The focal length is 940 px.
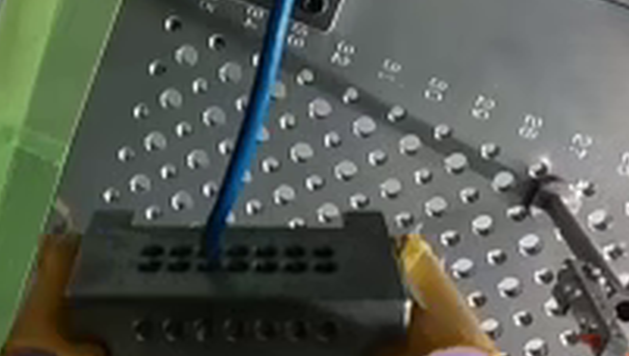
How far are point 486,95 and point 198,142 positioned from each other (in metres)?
0.120

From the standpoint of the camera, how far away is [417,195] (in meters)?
0.397

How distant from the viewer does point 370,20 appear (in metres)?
0.382

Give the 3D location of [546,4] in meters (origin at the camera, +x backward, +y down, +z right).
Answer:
(-0.376, -0.068, 0.090)

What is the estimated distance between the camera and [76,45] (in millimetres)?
393

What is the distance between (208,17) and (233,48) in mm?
17

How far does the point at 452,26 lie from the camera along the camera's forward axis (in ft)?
1.249

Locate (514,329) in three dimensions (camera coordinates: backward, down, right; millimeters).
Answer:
(-407, 63, 83)

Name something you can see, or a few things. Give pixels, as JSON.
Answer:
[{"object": "dark grey connector", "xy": [239, 276]}]

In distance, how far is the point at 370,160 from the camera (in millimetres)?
397

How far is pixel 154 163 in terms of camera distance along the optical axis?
0.402m

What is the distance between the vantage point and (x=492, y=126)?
38.9 centimetres

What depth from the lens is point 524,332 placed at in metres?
0.407

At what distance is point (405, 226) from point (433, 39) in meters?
0.080

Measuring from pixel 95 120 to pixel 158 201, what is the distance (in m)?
0.045
